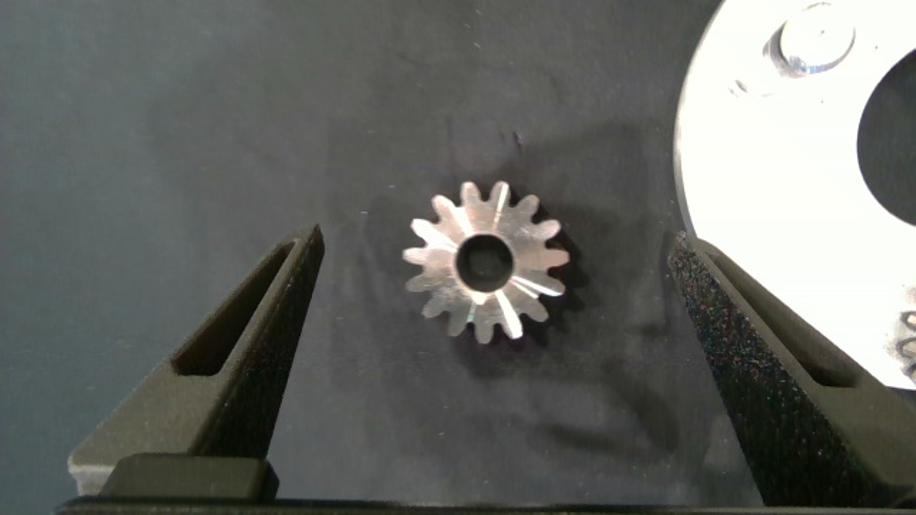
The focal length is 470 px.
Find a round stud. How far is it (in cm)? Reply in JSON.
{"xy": [816, 37], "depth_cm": 9.6}
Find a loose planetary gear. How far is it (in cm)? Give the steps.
Location: (485, 261)
Edge pixels: (411, 262), (566, 262)
Size in the image = 566 - 411 = 155 px
Physical size ≈ 4.4 cm
Distance = focal length × physical size / size in the image = 470 × 4.4 / 155 = 13.3 cm
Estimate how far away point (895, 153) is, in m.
0.12
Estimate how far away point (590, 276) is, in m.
0.14
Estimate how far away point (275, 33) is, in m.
0.14
